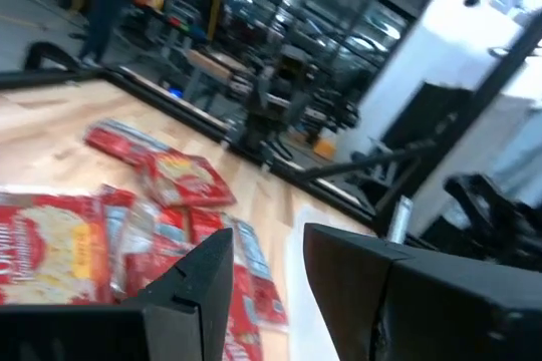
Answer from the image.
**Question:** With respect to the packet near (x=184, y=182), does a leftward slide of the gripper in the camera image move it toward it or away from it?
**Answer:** toward it

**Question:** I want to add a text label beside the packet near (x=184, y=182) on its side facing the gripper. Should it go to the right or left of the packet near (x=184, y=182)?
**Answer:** right

